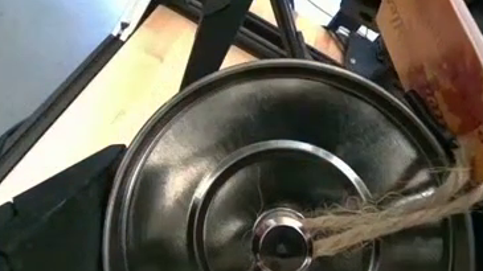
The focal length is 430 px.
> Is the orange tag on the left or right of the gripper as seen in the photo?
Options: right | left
right
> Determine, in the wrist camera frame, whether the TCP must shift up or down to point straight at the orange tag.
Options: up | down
up
